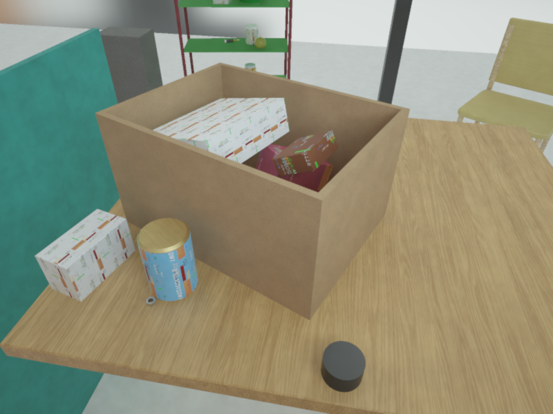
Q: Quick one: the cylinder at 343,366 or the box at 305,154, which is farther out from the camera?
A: The box.
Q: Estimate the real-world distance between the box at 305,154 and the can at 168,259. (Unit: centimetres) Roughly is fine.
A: About 25 centimeters.
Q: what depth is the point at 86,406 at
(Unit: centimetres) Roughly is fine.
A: About 128 centimeters.
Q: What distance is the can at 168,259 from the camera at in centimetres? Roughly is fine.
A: About 54 centimeters.
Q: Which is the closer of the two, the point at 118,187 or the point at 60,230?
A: The point at 118,187.
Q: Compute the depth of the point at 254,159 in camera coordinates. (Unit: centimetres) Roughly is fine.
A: About 88 centimeters.
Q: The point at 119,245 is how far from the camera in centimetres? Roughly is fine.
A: About 64 centimeters.
